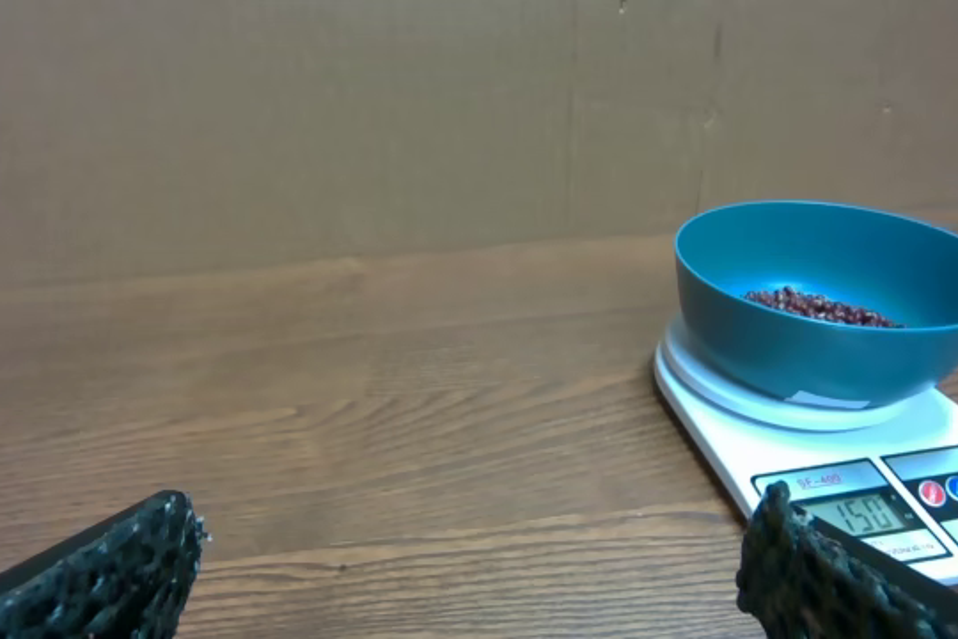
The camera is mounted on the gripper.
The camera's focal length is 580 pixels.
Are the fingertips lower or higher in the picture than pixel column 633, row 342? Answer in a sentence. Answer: The fingertips are lower in the picture.
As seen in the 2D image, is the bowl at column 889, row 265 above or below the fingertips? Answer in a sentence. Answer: In the 2D image, the bowl at column 889, row 265 is above the fingertips.
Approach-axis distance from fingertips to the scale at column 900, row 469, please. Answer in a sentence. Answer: Depth-wise, along the approach, the scale lies in front of the fingers by 15.9 centimetres.
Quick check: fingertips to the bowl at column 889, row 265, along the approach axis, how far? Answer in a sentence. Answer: The fingertips would come level with the bowl after a forward move of 27.8 centimetres.
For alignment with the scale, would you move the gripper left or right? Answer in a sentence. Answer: For alignment with the scale, the direction of travel is right.
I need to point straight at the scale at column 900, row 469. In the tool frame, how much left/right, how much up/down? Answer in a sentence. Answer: Move the gripper 21.7 centimetres to the right and 12.5 centimetres down.
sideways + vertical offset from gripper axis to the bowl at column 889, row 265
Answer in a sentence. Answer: Move the gripper 26.6 centimetres to the right and 5.8 centimetres down.
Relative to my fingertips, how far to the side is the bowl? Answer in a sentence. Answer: With respect to the gripper tips, the lateral displacement of the bowl is 26.6 centimetres to the right.
